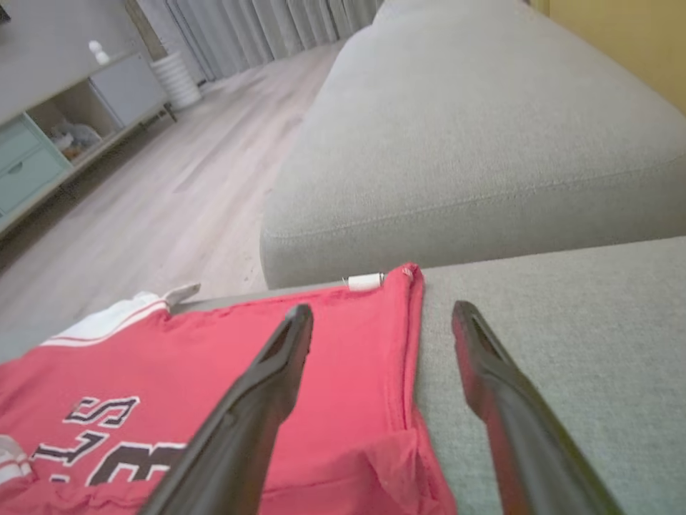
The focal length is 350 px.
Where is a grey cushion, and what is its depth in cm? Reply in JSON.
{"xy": [489, 149], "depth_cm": 40.0}
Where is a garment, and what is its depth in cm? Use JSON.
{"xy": [101, 401], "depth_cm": 25.9}
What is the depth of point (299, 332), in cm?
9.7
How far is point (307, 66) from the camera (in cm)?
258.8
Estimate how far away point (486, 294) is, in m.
0.246
